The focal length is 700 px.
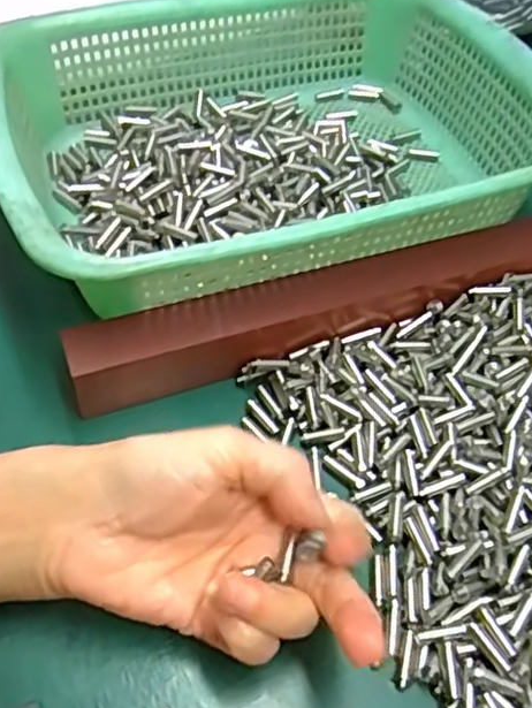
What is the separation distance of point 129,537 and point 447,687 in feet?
0.427

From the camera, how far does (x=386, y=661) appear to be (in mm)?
272

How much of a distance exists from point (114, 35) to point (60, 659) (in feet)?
1.116

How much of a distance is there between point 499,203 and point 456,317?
63 mm

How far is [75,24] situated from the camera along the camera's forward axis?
40.1 centimetres

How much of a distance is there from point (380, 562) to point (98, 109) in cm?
32.2

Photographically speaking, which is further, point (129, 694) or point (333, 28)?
point (333, 28)

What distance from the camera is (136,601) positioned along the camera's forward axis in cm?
24.5

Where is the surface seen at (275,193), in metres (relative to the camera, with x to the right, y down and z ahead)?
(0.006, -0.090, 0.389)

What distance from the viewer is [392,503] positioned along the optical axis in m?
0.304

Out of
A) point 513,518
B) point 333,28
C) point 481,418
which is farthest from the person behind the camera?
point 333,28

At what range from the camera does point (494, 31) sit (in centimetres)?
40.9

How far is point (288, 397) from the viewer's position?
331mm

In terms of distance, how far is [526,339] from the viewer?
0.346 meters

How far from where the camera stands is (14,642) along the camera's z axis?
0.266m

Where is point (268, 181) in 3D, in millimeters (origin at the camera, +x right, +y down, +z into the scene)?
(2, -98, 392)

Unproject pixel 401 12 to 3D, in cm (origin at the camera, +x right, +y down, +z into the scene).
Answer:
(9.1, -22.9, 45.6)

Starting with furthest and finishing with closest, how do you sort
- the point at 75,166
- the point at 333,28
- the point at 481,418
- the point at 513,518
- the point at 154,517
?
1. the point at 333,28
2. the point at 75,166
3. the point at 481,418
4. the point at 513,518
5. the point at 154,517

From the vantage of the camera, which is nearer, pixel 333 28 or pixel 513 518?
pixel 513 518

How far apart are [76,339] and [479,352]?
195mm

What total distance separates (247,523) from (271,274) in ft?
0.404

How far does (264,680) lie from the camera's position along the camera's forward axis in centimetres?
26.8

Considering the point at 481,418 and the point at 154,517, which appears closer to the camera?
the point at 154,517
